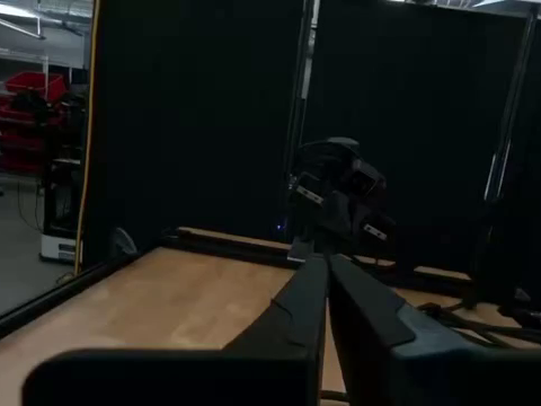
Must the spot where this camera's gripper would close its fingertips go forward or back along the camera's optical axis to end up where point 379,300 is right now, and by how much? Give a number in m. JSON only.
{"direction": "back", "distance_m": 0.035}

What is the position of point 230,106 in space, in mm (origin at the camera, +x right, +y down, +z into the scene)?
(-133, -322, 1233)

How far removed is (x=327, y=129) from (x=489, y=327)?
29.17 inches

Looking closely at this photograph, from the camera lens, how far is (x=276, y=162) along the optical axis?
1.212 m

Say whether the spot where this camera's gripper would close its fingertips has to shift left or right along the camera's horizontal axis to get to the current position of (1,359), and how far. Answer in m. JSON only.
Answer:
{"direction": "left", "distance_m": 0.312}

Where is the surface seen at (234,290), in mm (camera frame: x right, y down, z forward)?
(-63, 156, 656)

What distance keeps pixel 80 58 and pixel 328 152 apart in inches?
150.70

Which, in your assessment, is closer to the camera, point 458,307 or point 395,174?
point 458,307

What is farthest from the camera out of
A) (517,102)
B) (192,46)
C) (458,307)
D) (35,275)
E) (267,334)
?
(35,275)

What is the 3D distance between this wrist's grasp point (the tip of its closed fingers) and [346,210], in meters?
0.476

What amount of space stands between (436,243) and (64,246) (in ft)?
8.194

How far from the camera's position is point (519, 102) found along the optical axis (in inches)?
39.83

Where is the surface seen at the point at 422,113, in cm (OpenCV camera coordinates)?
(46.5, -27.5, 109.6)

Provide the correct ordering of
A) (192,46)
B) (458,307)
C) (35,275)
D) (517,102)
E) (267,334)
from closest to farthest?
(267,334) → (458,307) → (517,102) → (192,46) → (35,275)

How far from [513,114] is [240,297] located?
94.8 cm

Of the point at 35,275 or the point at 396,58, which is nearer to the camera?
the point at 396,58

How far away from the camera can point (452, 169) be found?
1.089 metres

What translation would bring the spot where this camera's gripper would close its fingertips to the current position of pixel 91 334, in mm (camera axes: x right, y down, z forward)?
(-244, 148, 365)

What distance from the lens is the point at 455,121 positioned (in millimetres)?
1079

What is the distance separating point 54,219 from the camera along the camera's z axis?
105.47 inches

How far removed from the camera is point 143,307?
55.7 cm

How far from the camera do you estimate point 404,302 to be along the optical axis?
73mm

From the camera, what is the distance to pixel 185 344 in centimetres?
47.7

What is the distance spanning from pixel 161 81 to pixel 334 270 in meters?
1.330

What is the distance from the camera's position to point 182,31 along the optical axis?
1244 mm

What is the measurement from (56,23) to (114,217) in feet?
10.666

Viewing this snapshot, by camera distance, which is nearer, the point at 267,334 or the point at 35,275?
the point at 267,334
